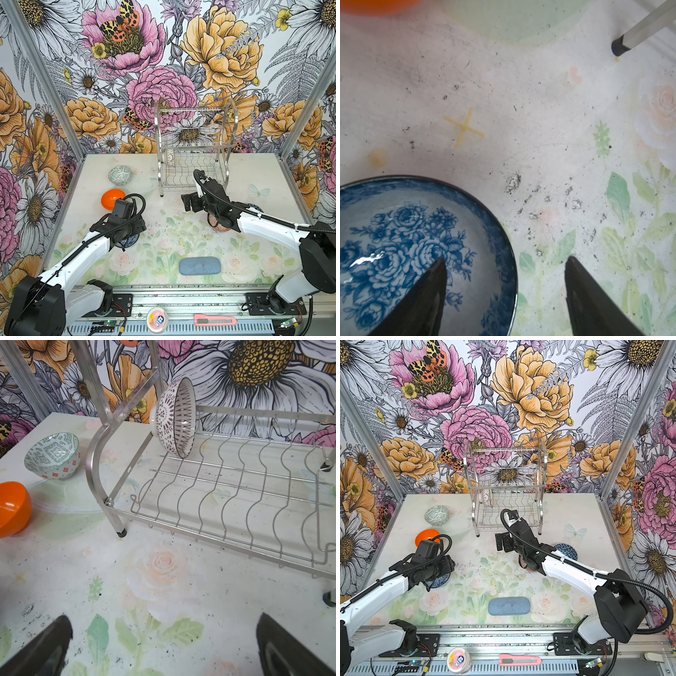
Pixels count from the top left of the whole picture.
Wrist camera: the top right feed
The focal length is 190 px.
Lateral offset, tool tip to the blue floral bowl at column 384, row 232, in m? Just the number. Use signs: + is right.

-0.078

Determine the axial distance between the fingertips and the blue floral bowl at column 384, row 232. Give it in m. Just the number.

0.030

